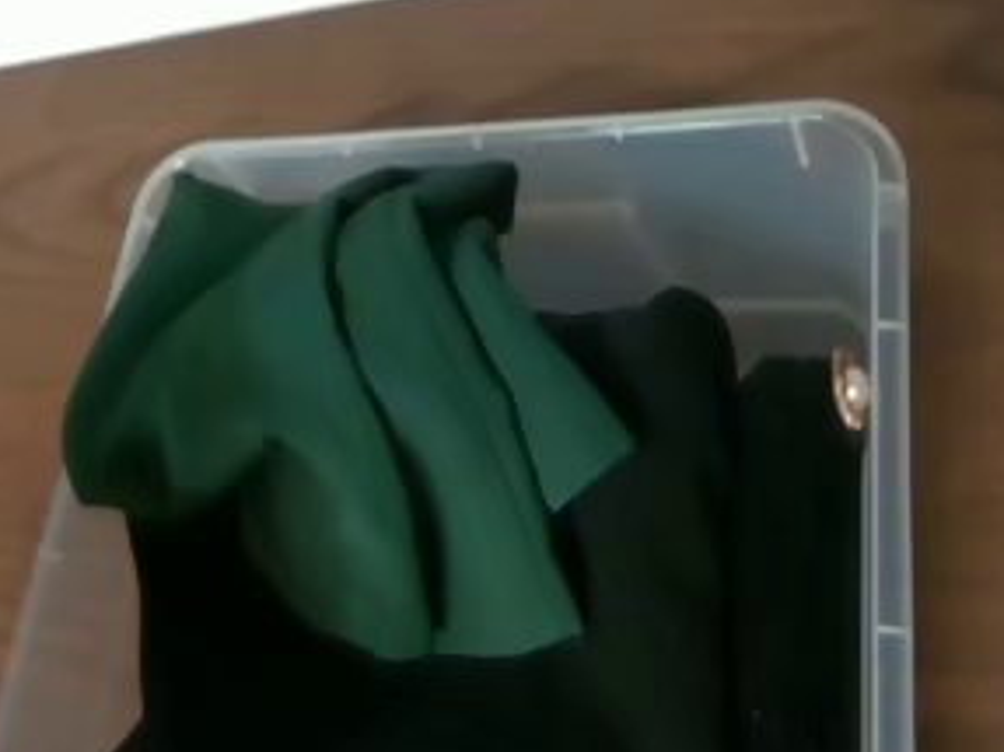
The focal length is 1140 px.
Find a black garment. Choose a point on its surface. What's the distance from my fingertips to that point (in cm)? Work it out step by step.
Where the fingertips would meet: pixel (530, 632), depth ≈ 9.5 cm
Black garment: pixel (795, 515), depth ≈ 31.8 cm
Forward = object depth − fingertip depth = 31.8 − 9.5 = 22.3 cm
Right of the fingertips ≈ 7.4 cm
Down from the fingertips ≈ 4.9 cm
Total distance = √(forward² + right² + down²) = √(22.3² + 7.4² + 4.9²) = 24.0 cm
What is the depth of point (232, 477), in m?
0.342
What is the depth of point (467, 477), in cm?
30.7
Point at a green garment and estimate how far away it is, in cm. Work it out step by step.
Pixel: (327, 376)
Edges: (346, 187), (346, 641)
Apparent size = 641 − 187 = 454 px
Physical size ≈ 13.8 cm
Distance from the camera = focal length × physical size / apparent size = 1140 × 13.8 / 454 = 34.7 cm
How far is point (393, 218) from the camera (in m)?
0.350
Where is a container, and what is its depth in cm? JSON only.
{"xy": [732, 201], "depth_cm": 39.5}
